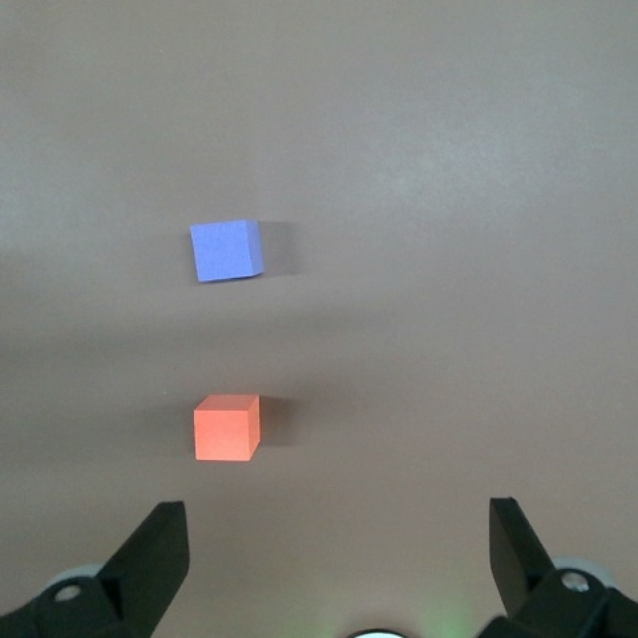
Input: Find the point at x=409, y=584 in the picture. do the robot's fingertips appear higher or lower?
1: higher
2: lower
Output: 1
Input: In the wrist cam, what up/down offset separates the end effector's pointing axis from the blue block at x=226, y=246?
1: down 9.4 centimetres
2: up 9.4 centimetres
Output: 2
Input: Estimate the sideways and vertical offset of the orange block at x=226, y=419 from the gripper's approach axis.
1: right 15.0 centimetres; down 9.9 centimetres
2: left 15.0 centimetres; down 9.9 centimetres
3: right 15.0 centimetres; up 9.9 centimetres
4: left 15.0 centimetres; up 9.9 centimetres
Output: 2
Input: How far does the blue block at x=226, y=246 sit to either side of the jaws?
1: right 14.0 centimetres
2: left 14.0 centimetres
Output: 2
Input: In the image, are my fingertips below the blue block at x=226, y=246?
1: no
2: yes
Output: 2
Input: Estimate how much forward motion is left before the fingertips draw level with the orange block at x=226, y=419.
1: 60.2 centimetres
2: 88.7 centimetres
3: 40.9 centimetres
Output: 3
